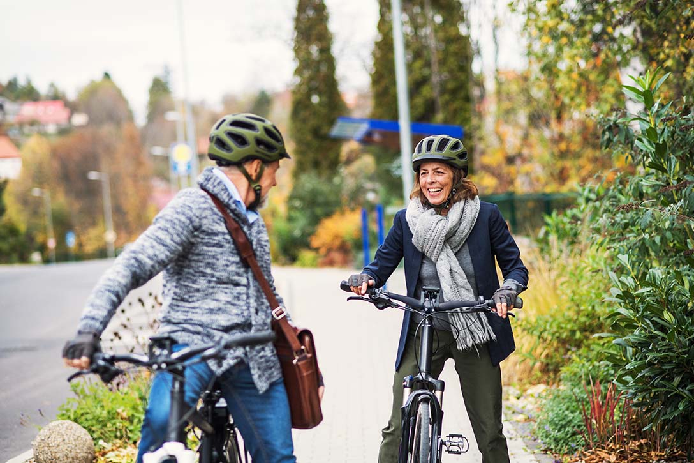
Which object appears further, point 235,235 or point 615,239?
point 615,239

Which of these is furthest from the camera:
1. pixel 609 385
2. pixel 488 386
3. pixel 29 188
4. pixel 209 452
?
pixel 29 188

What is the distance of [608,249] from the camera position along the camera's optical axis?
5.51 meters

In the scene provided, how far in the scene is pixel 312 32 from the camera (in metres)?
29.0

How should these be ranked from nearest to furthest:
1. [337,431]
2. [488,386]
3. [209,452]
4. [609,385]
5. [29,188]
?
[209,452] → [488,386] → [609,385] → [337,431] → [29,188]

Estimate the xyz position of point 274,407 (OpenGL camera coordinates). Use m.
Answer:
(-0.26, -0.64, -2.93)

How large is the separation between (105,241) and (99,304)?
2851 inches

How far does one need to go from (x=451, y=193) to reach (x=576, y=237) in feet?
12.8

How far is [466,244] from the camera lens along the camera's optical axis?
3.86m

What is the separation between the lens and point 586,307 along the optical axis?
6.32m

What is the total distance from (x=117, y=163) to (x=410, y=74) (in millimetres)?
54329

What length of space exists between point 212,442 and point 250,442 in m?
0.20

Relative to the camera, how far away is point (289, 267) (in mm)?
26594

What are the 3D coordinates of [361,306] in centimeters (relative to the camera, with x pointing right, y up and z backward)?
(25, -127, -1363)

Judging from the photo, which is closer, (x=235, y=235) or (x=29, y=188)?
(x=235, y=235)

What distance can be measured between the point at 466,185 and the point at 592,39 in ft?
16.4

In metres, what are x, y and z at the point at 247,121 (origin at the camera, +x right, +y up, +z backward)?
(-0.37, 0.41, -2.97)

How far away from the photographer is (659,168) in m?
4.50

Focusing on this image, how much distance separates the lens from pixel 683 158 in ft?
15.4

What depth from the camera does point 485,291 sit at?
383 cm

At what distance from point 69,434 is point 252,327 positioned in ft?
8.99

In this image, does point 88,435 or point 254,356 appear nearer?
point 254,356

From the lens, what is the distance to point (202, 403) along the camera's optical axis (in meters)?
3.16
